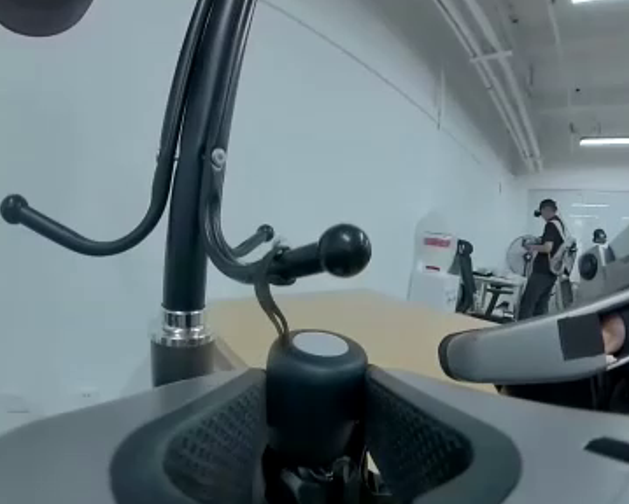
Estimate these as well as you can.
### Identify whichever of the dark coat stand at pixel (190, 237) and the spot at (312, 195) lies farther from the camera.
Out of the dark coat stand at pixel (190, 237) and the spot at (312, 195), the one further from the camera is the spot at (312, 195).

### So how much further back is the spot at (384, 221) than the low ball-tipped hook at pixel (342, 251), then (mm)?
How much farther the spot at (384, 221) is than the low ball-tipped hook at pixel (342, 251) from the camera: 1724 millimeters.

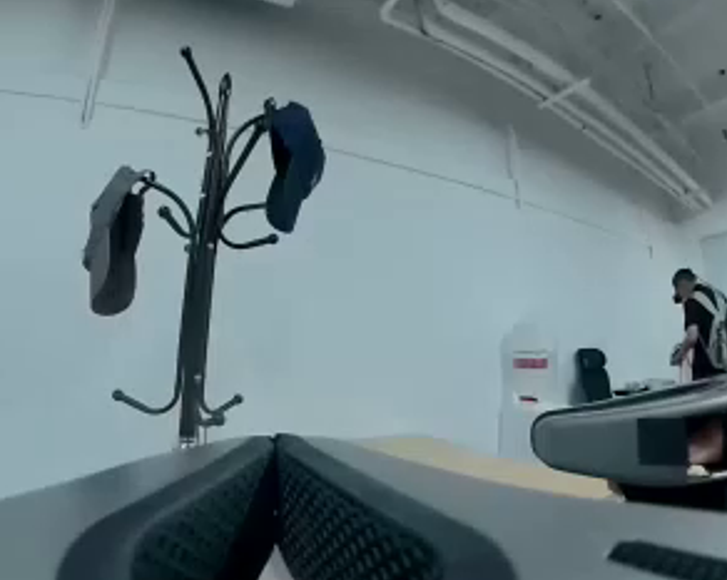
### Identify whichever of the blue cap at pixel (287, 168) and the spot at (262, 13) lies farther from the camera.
Out of the blue cap at pixel (287, 168) and the spot at (262, 13), the one further from the camera is the spot at (262, 13).

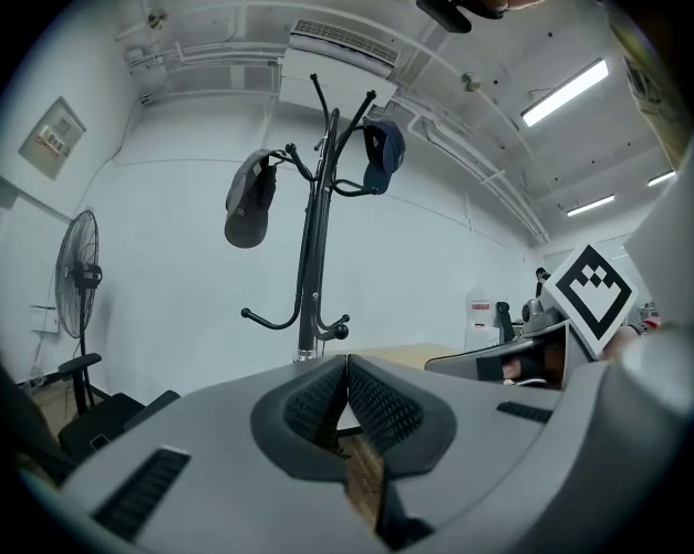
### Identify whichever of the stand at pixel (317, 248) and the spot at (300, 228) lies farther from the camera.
Out of the stand at pixel (317, 248) and the spot at (300, 228), the one further from the camera is the spot at (300, 228).

